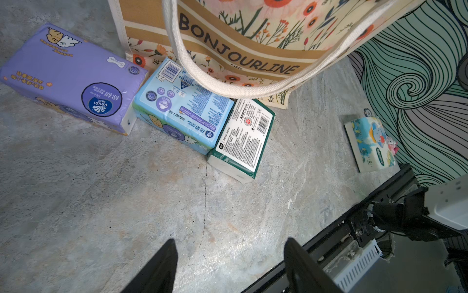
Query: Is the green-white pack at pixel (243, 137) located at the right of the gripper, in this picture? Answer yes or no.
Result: yes
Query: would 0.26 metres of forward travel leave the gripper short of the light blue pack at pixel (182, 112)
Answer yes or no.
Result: no
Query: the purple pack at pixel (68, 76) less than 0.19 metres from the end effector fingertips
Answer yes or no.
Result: no
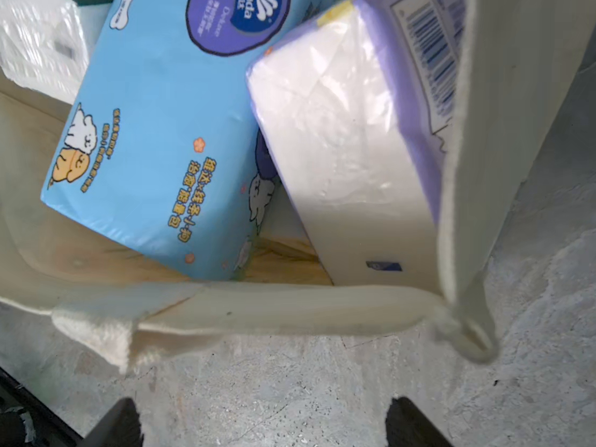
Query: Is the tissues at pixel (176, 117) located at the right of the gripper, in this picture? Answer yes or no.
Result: no
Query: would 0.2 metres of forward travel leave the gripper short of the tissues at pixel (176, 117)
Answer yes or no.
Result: no
